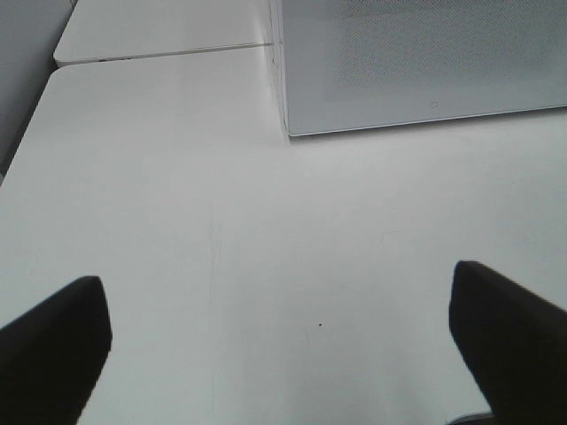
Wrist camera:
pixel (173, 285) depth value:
42 centimetres.
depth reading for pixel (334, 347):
37 centimetres.
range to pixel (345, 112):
51 centimetres.
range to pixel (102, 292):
12 centimetres.
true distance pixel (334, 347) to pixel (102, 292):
29 centimetres.
